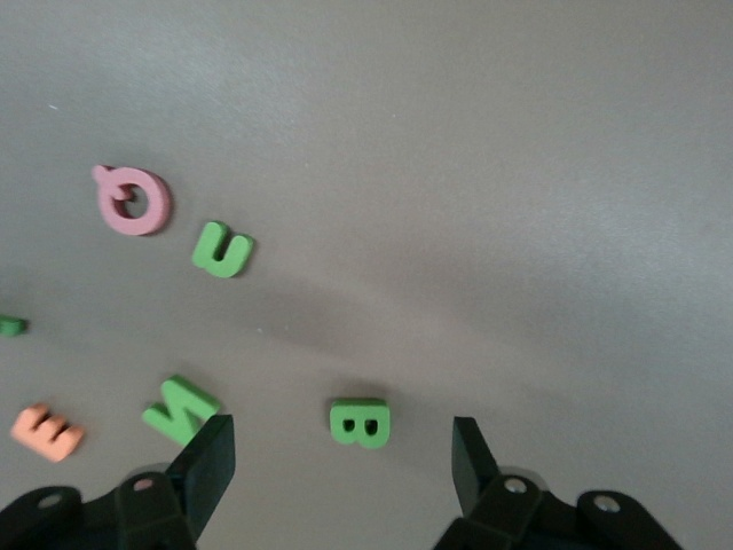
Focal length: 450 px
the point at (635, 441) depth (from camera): 24 centimeters
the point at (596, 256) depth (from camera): 22 centimeters
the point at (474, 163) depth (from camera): 21 centimeters
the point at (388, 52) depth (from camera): 20 centimeters
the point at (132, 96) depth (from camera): 21 centimeters
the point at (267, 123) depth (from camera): 21 centimeters
